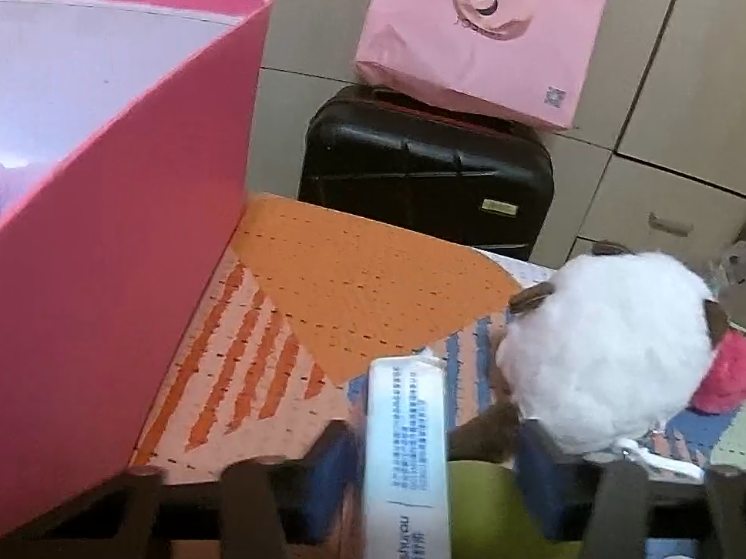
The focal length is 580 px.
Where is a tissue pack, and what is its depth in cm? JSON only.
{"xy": [411, 480], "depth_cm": 12.9}
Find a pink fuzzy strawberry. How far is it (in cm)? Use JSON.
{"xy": [735, 376], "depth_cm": 23.7}
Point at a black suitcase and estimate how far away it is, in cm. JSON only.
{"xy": [423, 172], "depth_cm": 75.7}
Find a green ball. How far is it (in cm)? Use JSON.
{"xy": [492, 510], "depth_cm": 15.0}
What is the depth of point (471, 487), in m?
0.154
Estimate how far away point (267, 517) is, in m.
0.081
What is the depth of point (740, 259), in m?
1.034
